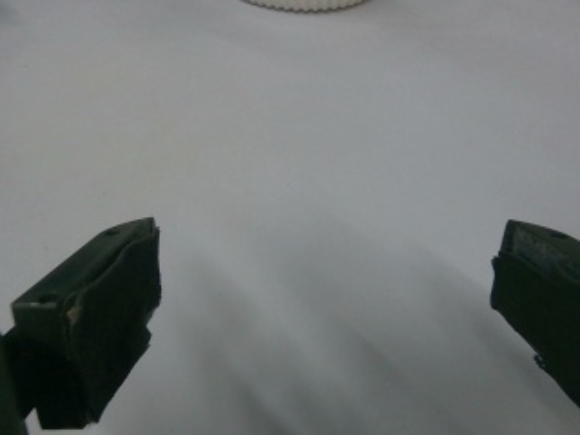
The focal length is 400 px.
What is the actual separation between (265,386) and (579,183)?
16.0cm

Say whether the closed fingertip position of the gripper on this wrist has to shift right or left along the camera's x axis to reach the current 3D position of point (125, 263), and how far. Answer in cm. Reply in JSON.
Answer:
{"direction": "left", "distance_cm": 3.9}

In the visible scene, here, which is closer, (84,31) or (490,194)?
(490,194)

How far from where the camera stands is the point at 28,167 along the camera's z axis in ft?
0.625

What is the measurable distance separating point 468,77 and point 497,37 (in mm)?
58

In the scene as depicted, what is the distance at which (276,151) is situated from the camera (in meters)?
0.193

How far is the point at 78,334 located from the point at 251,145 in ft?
0.478

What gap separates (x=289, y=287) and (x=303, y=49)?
17.4 centimetres

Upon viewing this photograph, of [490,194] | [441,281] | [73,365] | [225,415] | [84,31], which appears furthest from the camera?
[84,31]

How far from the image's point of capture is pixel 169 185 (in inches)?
7.07

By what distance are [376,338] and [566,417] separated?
5.7cm

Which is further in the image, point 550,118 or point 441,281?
point 550,118

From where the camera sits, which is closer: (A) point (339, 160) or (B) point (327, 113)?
(A) point (339, 160)

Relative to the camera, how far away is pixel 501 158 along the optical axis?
18.5cm

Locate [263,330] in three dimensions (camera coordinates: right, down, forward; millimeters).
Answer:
(-9, 39, 134)

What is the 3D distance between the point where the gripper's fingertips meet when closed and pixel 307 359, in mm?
43

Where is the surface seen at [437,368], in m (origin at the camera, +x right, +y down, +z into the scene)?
(0.047, 0.048, 0.125)

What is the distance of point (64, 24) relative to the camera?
0.288 metres

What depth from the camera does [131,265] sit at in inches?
3.01

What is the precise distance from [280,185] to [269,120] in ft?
0.158

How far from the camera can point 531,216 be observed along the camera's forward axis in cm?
16.3

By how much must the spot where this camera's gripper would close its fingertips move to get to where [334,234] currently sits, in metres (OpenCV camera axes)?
(0.010, 0.001, 0.047)

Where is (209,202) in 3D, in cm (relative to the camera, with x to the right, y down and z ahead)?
(-3.5, -0.7, 17.3)

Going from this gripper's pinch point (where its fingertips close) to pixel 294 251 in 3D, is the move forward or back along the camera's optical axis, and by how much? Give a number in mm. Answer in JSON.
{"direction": "forward", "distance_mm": 43}

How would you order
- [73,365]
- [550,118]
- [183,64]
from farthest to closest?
[183,64] > [550,118] > [73,365]

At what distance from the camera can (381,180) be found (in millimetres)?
178

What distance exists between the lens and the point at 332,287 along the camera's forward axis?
144 millimetres
